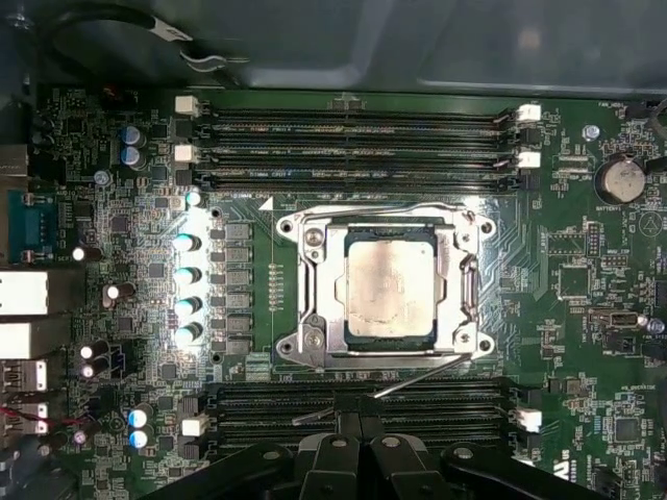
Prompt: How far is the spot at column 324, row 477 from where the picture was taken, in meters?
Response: 0.09 m

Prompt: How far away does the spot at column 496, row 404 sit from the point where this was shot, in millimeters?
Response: 196 mm

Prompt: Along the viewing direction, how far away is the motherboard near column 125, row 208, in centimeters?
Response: 19 cm

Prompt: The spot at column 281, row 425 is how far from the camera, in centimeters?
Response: 19 cm

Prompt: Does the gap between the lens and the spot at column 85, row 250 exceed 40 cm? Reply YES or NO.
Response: NO

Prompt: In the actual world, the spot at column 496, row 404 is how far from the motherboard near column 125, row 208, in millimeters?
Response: 196 mm

